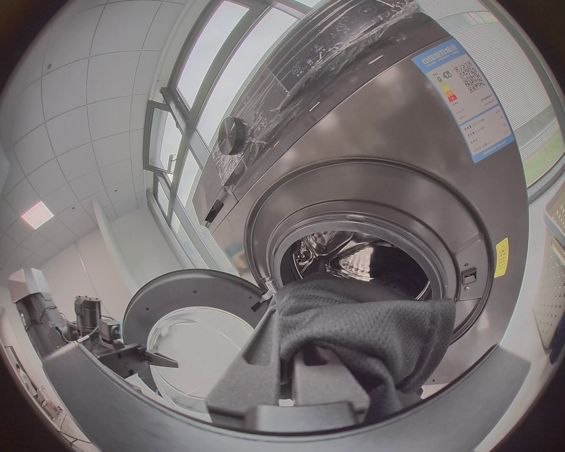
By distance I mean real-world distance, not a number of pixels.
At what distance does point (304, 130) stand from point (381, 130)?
0.081 metres

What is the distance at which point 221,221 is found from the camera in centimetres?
34.3

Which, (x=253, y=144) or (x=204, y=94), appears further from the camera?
(x=204, y=94)

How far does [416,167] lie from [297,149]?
12.8 cm

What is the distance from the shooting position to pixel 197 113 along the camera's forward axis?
4.021 ft

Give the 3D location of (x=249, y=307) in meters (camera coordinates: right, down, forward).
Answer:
(-0.078, 0.191, 0.328)

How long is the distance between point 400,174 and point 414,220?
0.056 m

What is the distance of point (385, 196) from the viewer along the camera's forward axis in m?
0.147

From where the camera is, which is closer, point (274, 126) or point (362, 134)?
point (362, 134)

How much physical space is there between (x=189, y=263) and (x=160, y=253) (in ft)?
2.632

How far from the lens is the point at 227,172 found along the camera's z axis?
244 millimetres

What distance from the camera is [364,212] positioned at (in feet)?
0.551

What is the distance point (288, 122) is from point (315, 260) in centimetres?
55.5

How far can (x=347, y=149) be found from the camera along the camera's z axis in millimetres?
140

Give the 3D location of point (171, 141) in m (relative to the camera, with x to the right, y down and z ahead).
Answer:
(-1.627, -1.220, 1.739)

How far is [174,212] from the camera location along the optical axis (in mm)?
2754

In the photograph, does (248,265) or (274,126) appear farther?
(248,265)

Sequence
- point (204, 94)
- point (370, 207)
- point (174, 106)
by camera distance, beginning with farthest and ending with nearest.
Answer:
point (174, 106) → point (204, 94) → point (370, 207)

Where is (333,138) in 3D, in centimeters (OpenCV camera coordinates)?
(5.2, -9.1, 14.2)

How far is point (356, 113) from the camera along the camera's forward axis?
0.117m

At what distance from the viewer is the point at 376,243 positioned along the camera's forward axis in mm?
449

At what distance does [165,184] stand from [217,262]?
180.3 cm

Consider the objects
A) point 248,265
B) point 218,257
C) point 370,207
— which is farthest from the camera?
point 218,257
